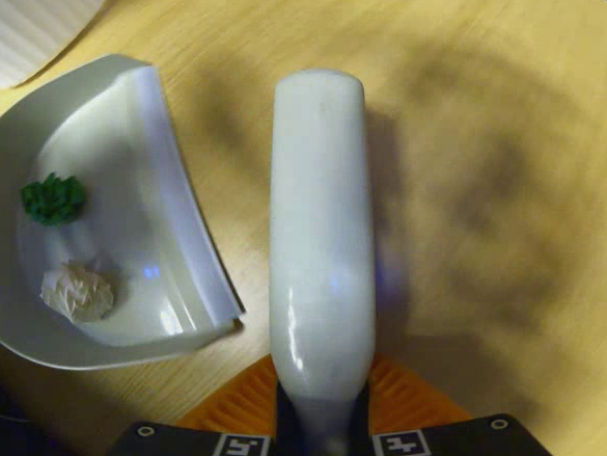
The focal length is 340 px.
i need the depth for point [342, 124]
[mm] 112
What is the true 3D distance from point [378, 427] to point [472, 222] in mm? 113
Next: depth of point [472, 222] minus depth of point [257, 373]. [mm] 28
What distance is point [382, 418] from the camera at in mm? 90
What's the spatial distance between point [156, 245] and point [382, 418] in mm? 138
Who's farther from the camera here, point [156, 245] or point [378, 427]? point [156, 245]
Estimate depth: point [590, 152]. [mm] 144
